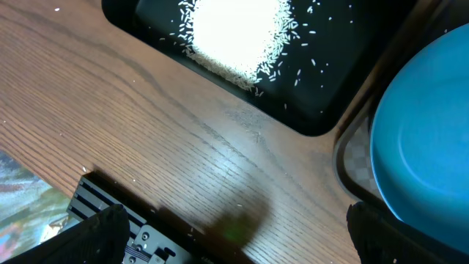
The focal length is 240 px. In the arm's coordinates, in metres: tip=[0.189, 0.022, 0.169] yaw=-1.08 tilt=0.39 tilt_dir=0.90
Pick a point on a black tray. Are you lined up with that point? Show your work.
Black tray: at (157, 18)
Going straight down, the gripper lands at: (261, 147)
Offset right in the image: about -0.122 m
Offset up in the image: about 0.147 m
Image right, in the arm's axes = (cos(yaw), sin(yaw)) = (cos(-1.08), sin(-1.08)) = (0.471, -0.882)
Image up, in the arm's axes = (-sin(yaw), cos(yaw)) = (0.882, 0.471)
Move = offset right * image right + offset up * image up = -0.122 * (0.471, -0.882) + 0.147 * (0.882, 0.471) = (0.072, 0.177) m
Goal = tip + move = (0.189, 0.022) + (0.072, 0.177) = (0.261, 0.199) m
Distance to move = sqrt(0.072^2 + 0.177^2) = 0.191 m
Lined up (within 0.02 m)? 0.191 >= 0.02, so no
